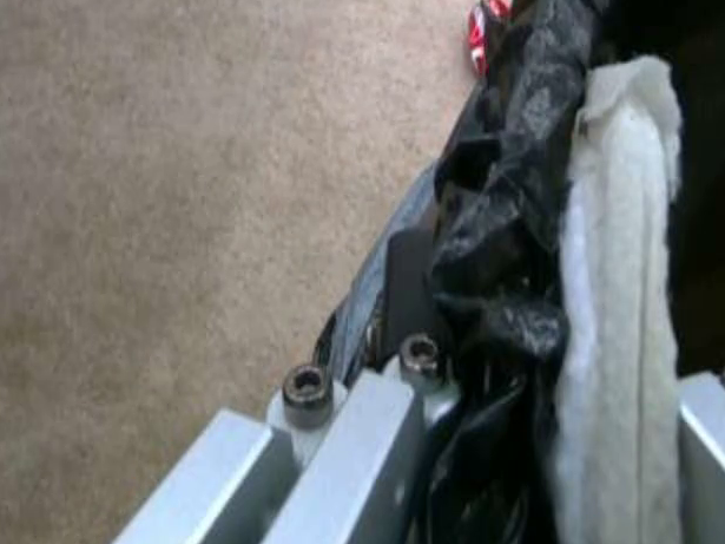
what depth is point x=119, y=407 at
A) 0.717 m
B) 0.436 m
B

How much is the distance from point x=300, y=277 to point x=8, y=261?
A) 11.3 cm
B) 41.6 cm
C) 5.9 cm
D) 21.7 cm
D

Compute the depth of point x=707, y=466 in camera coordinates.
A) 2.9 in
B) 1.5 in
A

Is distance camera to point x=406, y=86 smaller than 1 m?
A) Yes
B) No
A

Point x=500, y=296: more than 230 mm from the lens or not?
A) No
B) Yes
A

